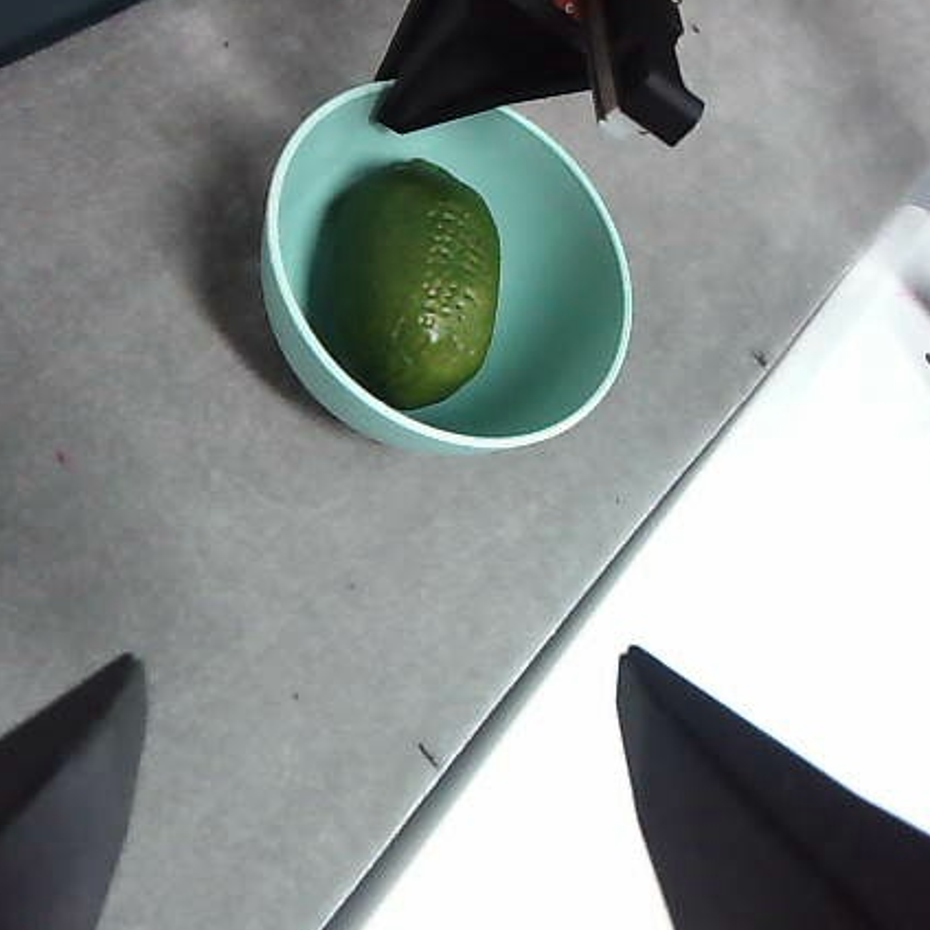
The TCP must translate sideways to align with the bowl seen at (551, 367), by 5.4 centimeters to the right.
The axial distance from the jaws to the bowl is 21.0 centimeters.
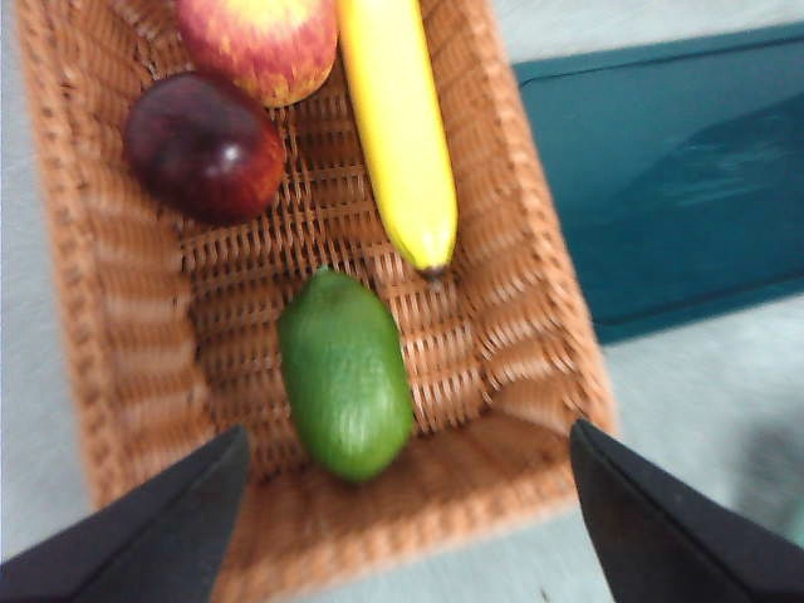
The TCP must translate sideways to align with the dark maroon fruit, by 8.0 centimeters to the left.
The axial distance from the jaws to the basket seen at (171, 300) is 13.2 centimeters.
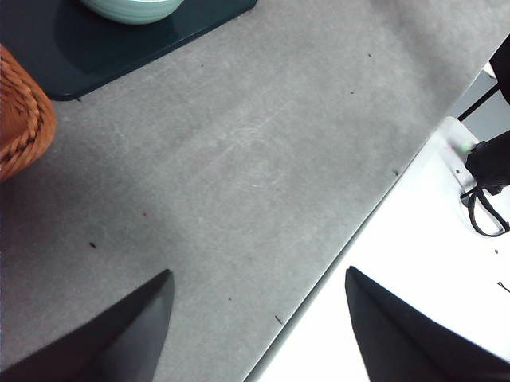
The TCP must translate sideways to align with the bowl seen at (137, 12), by 10.7 centimeters to the left.
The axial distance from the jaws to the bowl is 24.0 centimeters.
